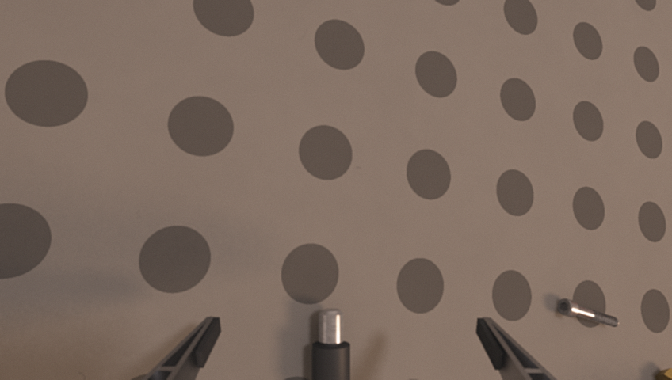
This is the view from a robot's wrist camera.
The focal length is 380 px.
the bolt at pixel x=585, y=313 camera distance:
20.8 cm.
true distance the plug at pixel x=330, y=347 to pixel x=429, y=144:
11.1 cm.
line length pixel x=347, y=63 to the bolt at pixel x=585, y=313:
18.5 cm.
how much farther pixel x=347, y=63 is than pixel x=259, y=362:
3.3 cm.
